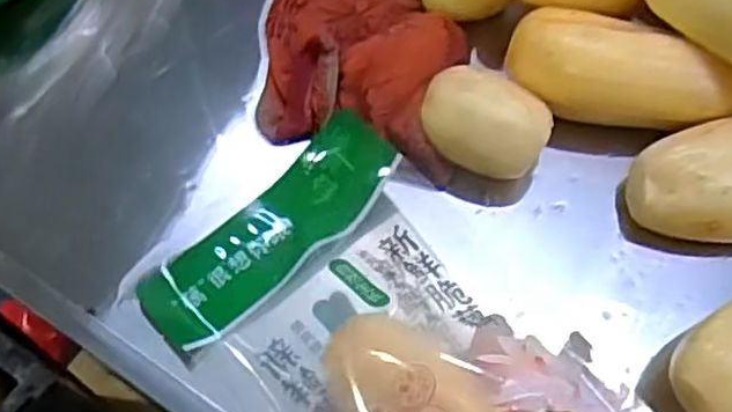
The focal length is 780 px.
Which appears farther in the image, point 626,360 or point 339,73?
point 339,73

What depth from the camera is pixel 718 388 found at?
0.440 metres

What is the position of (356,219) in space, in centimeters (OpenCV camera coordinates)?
(-0.6, 0.9, 52.3)

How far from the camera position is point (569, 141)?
0.548 metres

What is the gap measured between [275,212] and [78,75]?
40.0 cm

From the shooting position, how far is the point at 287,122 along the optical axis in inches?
22.20

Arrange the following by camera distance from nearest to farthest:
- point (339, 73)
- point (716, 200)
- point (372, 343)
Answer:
point (372, 343)
point (716, 200)
point (339, 73)

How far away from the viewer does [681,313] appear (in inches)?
20.74

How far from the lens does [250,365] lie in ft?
1.607

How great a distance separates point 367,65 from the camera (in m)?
0.548

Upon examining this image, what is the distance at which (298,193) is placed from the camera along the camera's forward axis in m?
0.539

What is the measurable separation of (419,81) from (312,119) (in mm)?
80

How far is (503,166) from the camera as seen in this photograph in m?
0.516

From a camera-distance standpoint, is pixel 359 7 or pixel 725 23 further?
pixel 359 7

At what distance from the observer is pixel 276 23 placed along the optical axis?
1.966 ft

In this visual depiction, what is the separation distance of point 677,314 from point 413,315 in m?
0.195

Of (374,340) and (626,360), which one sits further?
(626,360)

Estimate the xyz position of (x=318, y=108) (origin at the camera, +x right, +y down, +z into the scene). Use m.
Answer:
(-0.034, -0.069, 0.556)

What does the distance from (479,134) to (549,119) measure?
0.154 feet

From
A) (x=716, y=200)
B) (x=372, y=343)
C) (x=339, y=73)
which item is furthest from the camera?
(x=339, y=73)

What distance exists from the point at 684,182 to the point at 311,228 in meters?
0.244

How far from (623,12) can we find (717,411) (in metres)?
0.286

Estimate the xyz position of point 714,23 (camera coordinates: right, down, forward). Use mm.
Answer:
(219, -114, 500)
